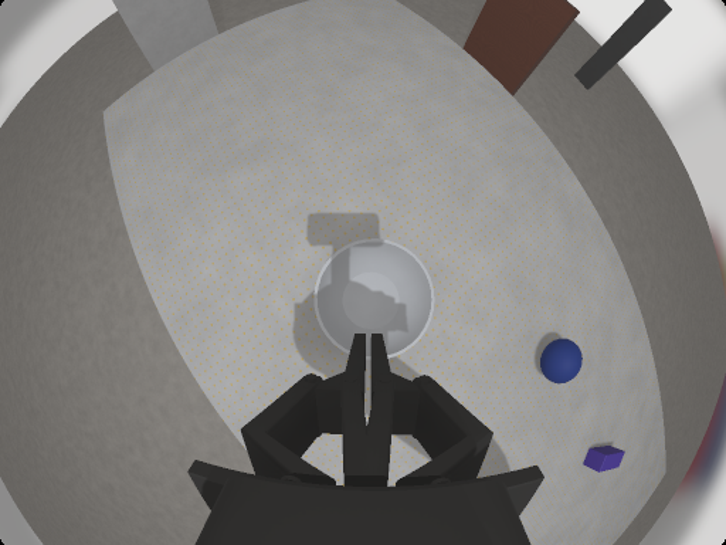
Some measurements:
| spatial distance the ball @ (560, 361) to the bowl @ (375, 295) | 23 centimeters |
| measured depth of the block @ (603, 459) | 25 centimeters |
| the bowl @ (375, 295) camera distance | 29 centimeters |
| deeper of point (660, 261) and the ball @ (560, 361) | Point (660, 261) |
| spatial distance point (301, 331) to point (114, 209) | 148 centimeters |
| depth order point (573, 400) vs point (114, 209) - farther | Point (114, 209) |
